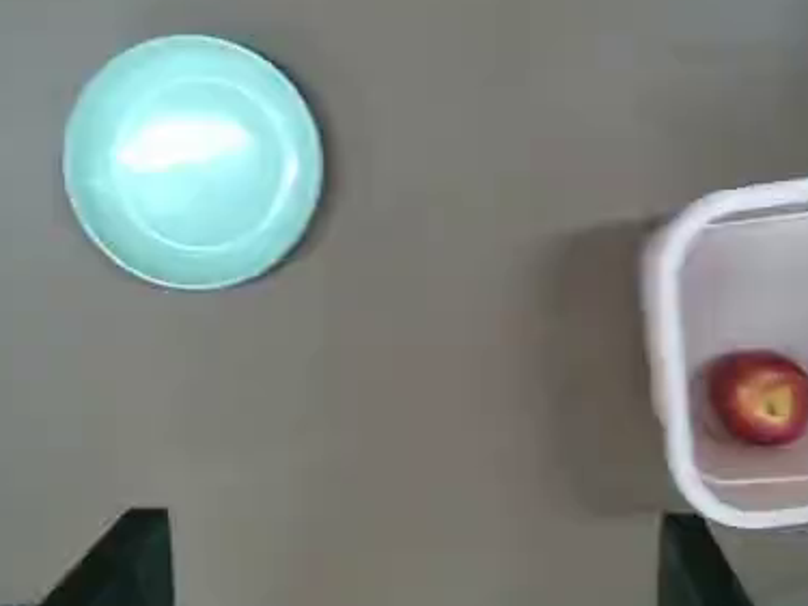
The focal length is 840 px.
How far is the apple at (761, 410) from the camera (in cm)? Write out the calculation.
Physical size: about 7.3 cm
Opposite edges: (761, 350), (761, 443)
Apparent size = 443 - 350 = 93 px
Depth = focal length * physical size / apparent size = 840 * 7.3 / 93 = 65.9 cm
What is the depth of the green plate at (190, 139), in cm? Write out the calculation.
Physical size: about 20.5 cm
Opposite edges: (101, 71), (285, 255)
Apparent size = sqrt((285 - 101)^2 + (255 - 71)^2) = 260 px
Depth = focal length * physical size / apparent size = 840 * 20.5 / 260 = 66.2 cm
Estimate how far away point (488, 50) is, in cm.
68.7
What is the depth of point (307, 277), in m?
0.694
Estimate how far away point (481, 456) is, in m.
0.713
